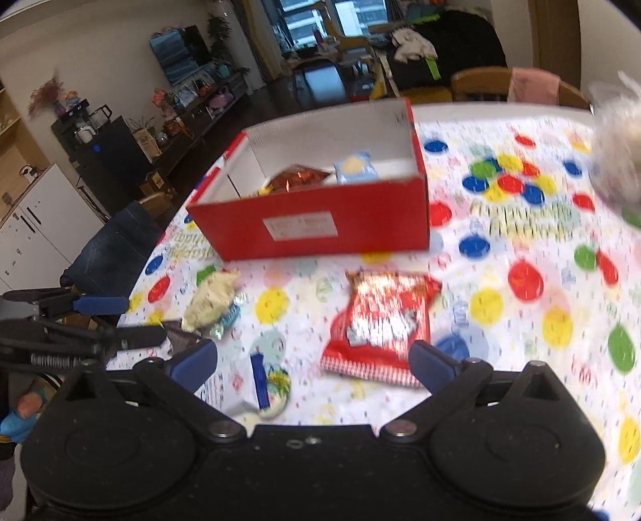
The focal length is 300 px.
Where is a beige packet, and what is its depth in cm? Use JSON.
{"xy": [212, 301], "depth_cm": 30.5}
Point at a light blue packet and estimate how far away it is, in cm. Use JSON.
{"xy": [355, 168], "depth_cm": 38.3}
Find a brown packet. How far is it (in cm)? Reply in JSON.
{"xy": [297, 178], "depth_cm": 41.1}
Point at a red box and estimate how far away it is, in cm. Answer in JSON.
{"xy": [321, 225], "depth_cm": 32.0}
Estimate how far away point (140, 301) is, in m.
0.432
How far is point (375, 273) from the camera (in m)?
0.284
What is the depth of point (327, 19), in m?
3.237
